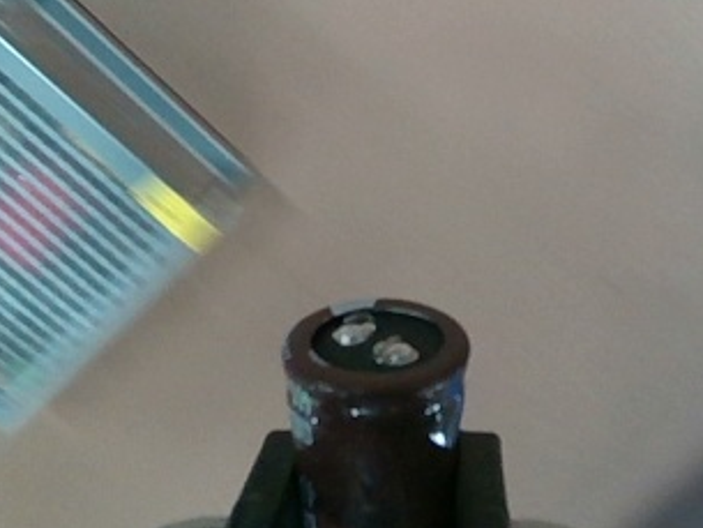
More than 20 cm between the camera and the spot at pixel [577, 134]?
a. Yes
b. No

a. Yes

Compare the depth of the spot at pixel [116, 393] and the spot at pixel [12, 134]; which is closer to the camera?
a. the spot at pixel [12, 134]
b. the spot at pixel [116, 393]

a. the spot at pixel [12, 134]

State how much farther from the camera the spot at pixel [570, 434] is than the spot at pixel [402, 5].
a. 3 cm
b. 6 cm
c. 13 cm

b. 6 cm

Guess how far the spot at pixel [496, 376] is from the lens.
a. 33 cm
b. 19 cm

a. 33 cm

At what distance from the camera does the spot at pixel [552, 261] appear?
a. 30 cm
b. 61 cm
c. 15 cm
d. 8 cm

a. 30 cm

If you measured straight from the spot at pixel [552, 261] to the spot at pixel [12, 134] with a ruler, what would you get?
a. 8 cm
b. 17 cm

b. 17 cm

